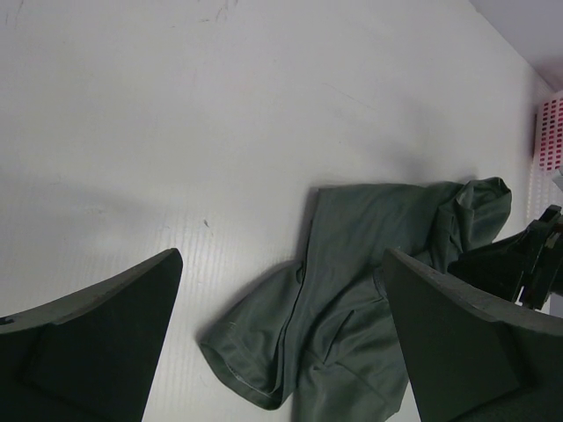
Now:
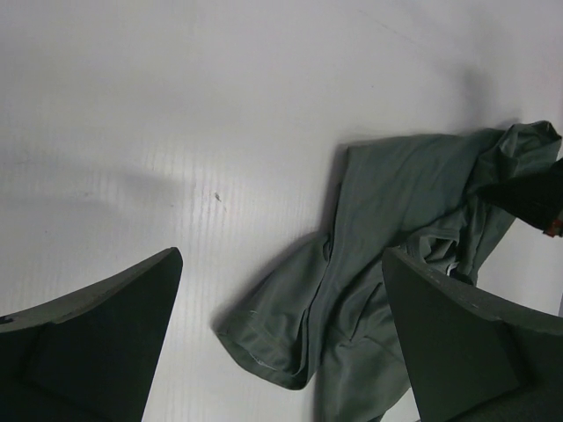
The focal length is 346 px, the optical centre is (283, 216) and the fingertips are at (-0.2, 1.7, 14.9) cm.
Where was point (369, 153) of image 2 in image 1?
[336, 195]
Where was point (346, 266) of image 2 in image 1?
[318, 293]
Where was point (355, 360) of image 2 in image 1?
[330, 387]
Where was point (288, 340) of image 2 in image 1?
[265, 359]
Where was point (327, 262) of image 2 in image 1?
[300, 286]
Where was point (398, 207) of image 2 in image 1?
[366, 244]
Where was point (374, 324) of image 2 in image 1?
[347, 351]
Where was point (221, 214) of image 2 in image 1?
[208, 237]
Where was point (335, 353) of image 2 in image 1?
[310, 376]
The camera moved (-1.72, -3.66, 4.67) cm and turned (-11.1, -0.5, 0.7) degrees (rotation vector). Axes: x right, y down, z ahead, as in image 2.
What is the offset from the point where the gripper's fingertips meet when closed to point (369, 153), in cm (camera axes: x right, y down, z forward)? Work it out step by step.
Match in image 1: (336, 195)
Lens distortion: small
With the camera's turn undone = (336, 195) rotated by (11.1, 0.5, -0.7) degrees = (340, 125)
Disparity in x = 340 − 369 = -29 px
Pixels from centre = 340 − 283 = 57 px
Depth = (focal length × move right − pixels from centre × move ahead) / disparity = (346 × (-1.72) − 57 × 4.67) / (-29) = (-595.12 − 266.19) / (-29) = -861.31 / (-29) = 29.7 cm
Right of the camera = (x − centre x) × depth / focal length = (369 − 283) × 29.7 / 346 = 7.4 cm
Down from the camera = (y − centre y) × depth / focal length = (153 − 216) × 29.7 / 346 = -5.4 cm
Offset = (right, down, depth) − fingertips = (7.4, -5.4, 29.7) − (-0.2, 1.7, 14.9) = (7.6, -7.1, 14.8) cm
Would the fingertips close on that exact spot? no
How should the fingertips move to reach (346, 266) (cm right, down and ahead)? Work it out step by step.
Match in image 1: (318, 293)
Lens distortion: small
With the camera's turn undone = (318, 293) rotated by (11.1, 0.5, -0.7) degrees = (321, 224)
Disparity in y = 224 − 266 = -42 px
Pixels from centre = 224 − 216 = 8 px
Depth = (focal length × move down − pixels from centre × move ahead) / disparity = (346 × (-3.66) − 8 × 4.67) / (-42) = (-1266.36 − 37.36) / (-42) = -1303.72 / (-42) = 31.0 cm
Right of the camera = (x − centre x) × depth / focal length = (346 − 283) × 31.0 / 346 = 5.6 cm
Down from the camera = (y − centre y) × depth / focal length = (266 − 216) × 31.0 / 346 = 4.5 cm
Offset = (right, down, depth) − fingertips = (5.6, 4.5, 31.0) − (-0.2, 1.7, 14.9) = (5.8, 2.8, 16.1) cm
Would the fingertips close on that exact spot? no
